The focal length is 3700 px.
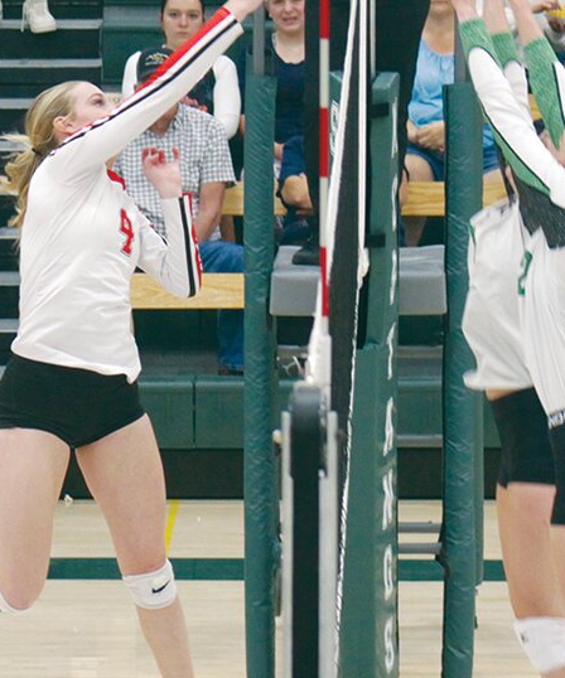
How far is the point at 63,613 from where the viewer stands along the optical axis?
12.6 meters

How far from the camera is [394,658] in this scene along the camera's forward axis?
10992 millimetres

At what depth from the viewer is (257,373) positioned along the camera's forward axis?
11.2 m

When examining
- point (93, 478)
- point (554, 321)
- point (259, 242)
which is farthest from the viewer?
point (259, 242)

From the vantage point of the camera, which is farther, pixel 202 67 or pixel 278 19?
pixel 278 19

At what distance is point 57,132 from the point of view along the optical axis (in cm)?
935

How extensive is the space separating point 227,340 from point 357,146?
6.50 m

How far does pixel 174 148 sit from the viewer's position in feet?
52.3

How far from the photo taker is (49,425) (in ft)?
28.6

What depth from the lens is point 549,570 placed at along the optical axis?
826cm

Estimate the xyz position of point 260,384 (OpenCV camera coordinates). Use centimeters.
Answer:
(-7, 14, 1122)

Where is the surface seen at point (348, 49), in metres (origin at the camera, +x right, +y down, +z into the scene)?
(0.16, -0.71, 9.08)

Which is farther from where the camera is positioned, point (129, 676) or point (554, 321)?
point (129, 676)

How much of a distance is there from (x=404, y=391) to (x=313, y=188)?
392cm

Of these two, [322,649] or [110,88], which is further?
[110,88]

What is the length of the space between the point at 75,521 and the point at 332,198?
704 cm

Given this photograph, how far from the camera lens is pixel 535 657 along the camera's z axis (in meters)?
8.19

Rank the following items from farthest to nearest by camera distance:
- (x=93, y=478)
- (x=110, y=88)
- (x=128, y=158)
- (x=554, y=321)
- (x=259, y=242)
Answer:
(x=110, y=88) → (x=128, y=158) → (x=259, y=242) → (x=93, y=478) → (x=554, y=321)

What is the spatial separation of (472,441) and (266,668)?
949 mm

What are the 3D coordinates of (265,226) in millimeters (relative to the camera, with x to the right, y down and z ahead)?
(-51, -340, 11130)

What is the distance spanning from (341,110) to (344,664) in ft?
8.35

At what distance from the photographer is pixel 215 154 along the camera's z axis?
16058mm

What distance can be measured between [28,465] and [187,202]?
0.93 m
